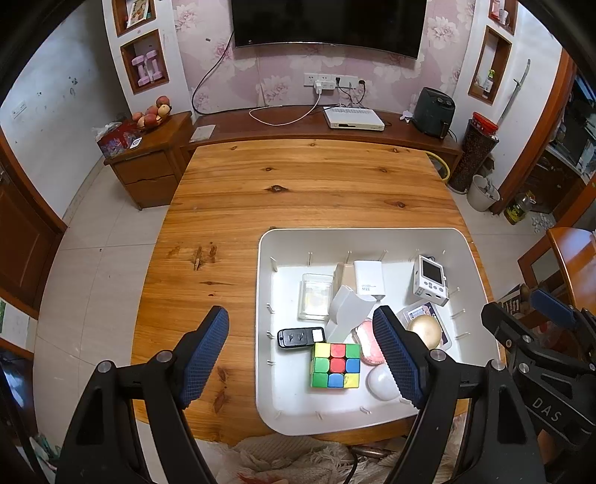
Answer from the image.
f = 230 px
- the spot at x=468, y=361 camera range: 0.24 metres
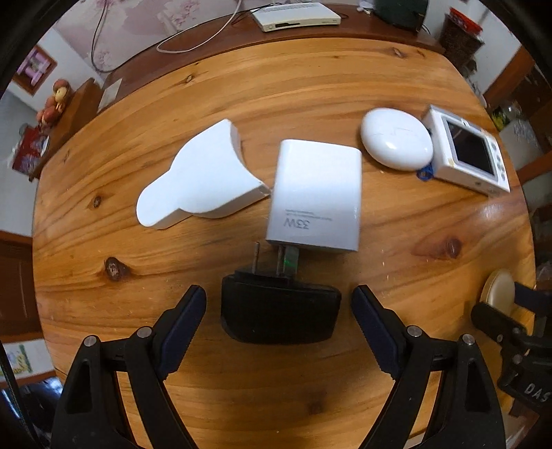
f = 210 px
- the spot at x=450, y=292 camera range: 0.11 metres
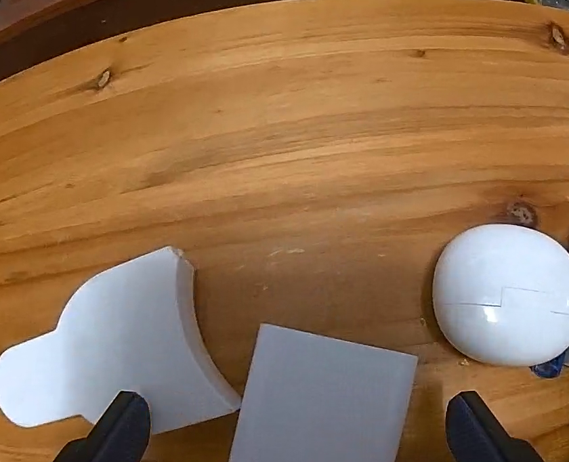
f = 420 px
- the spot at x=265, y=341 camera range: 0.11 metres
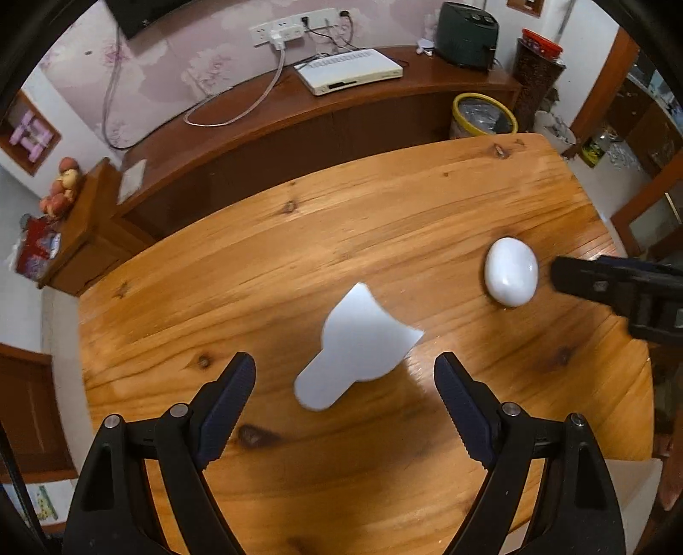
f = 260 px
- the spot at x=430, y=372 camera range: 0.16 metres
